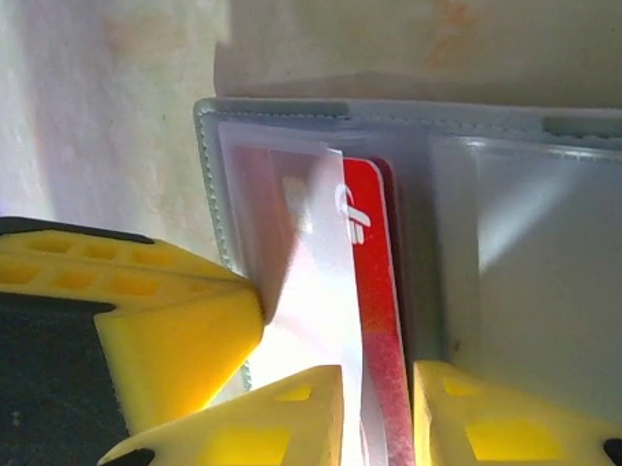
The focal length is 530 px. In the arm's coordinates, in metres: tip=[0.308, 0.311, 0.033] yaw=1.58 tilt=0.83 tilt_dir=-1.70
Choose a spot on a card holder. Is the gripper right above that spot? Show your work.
Card holder: at (599, 260)
Going straight down, the gripper lands at: (414, 363)
Error right in the picture ~ 0.028 m
Error up in the picture ~ 0.030 m
Picture right, in the arm's axes = (cos(yaw), sin(yaw)) = (cos(1.58), sin(1.58)) = (-0.009, 1.000)
Picture up, in the arm's axes = (-sin(yaw), cos(yaw)) = (-1.000, -0.009)
Move = error right * picture right + error up * picture up = 0.028 * (-0.009, 1.000) + 0.030 * (-1.000, -0.009) = (-0.030, 0.028) m
Target = tip + move = (0.308, 0.311) + (-0.030, 0.028) = (0.278, 0.339) m
Length of the move = sqrt((-0.030)**2 + 0.028**2) = 0.041 m
Lined up (within 0.02 m)? 0.041 >= 0.02, so no
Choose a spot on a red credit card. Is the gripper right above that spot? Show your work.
Red credit card: at (365, 205)
Going straight down, the gripper lands at: (414, 363)
Error right in the picture ~ -0.008 m
Error up in the picture ~ 0.031 m
Picture right, in the arm's axes = (cos(yaw), sin(yaw)) = (cos(1.58), sin(1.58)) = (-0.009, 1.000)
Picture up, in the arm's axes = (-sin(yaw), cos(yaw)) = (-1.000, -0.009)
Move = error right * picture right + error up * picture up = -0.008 * (-0.009, 1.000) + 0.031 * (-1.000, -0.009) = (-0.031, -0.008) m
Target = tip + move = (0.308, 0.311) + (-0.031, -0.008) = (0.277, 0.303) m
Length of the move = sqrt((-0.031)**2 + (-0.008)**2) = 0.032 m
Lined up (within 0.02 m)? 0.032 >= 0.02, so no
